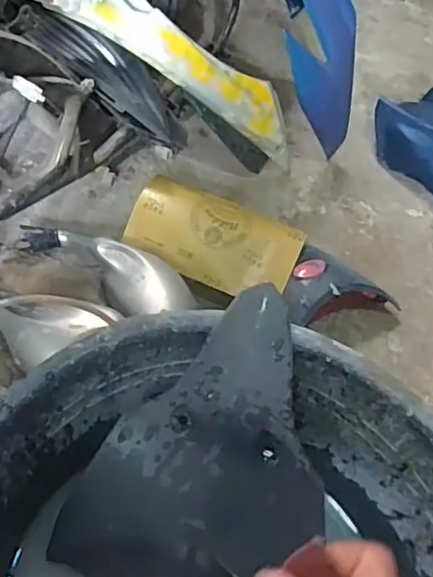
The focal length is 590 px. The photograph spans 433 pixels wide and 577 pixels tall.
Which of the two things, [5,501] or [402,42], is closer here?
[5,501]

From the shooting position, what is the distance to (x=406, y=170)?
999 millimetres

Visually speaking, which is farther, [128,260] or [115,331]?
[128,260]

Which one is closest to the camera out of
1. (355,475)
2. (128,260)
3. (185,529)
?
(185,529)

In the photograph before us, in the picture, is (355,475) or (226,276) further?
(226,276)

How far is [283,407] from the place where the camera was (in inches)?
20.88

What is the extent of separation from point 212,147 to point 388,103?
1.006ft

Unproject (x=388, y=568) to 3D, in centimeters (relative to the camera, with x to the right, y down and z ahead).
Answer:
(8.0, 13.0, 30.0)

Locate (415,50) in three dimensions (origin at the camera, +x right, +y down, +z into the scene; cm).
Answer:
(42.0, -50.6, 124.5)

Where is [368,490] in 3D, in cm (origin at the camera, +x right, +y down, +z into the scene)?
(14.0, 18.6, 58.7)

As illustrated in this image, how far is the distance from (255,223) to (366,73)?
1.769 feet

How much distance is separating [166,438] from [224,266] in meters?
0.311

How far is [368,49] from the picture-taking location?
1.208m

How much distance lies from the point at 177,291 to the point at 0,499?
0.322m

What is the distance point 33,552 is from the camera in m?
0.541

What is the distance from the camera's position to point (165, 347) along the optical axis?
1.848 ft

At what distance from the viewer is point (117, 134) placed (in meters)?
0.787

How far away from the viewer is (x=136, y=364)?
566 mm

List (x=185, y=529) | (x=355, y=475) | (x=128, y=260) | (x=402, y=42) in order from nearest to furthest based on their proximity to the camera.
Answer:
1. (x=185, y=529)
2. (x=355, y=475)
3. (x=128, y=260)
4. (x=402, y=42)

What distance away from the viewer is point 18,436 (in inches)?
20.07

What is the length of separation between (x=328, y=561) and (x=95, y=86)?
662mm

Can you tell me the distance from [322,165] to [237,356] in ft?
1.831

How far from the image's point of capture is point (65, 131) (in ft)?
2.341
